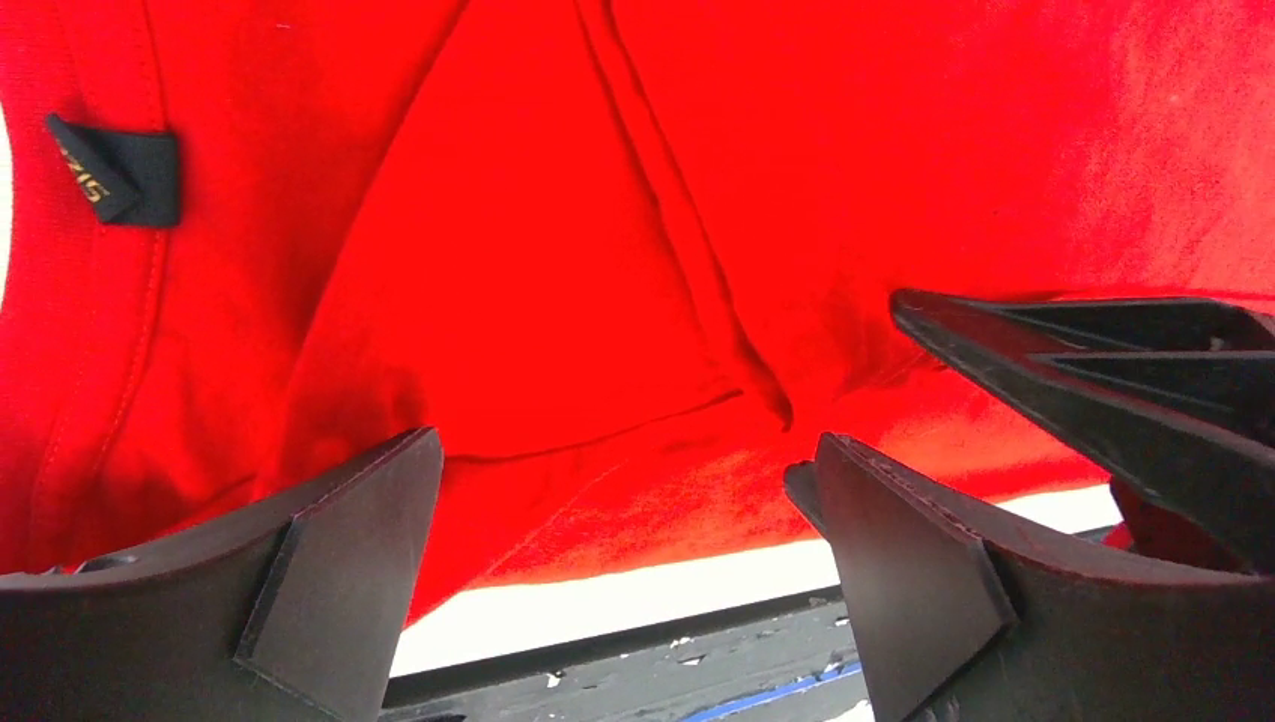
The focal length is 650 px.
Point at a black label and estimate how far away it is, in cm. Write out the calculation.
Location: (113, 170)
Edge pixels: (105, 223), (119, 131)
Size in pixels = sqrt((119 - 105)**2 + (223 - 131)**2) = 93 px
Actual size ~ 1.6 cm
Distance = focal length * actual size / size in pixels = 650 * 1.6 / 93 = 11.2 cm
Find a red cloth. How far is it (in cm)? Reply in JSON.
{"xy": [602, 271], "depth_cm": 15.8}
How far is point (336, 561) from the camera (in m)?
0.097
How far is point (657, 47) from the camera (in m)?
0.138
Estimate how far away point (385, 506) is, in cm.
11.5
